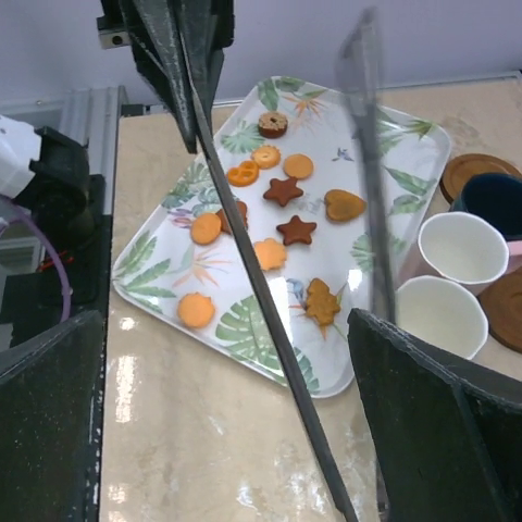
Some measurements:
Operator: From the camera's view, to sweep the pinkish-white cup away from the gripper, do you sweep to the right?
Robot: yes
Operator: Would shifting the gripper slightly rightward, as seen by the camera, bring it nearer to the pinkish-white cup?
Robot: yes
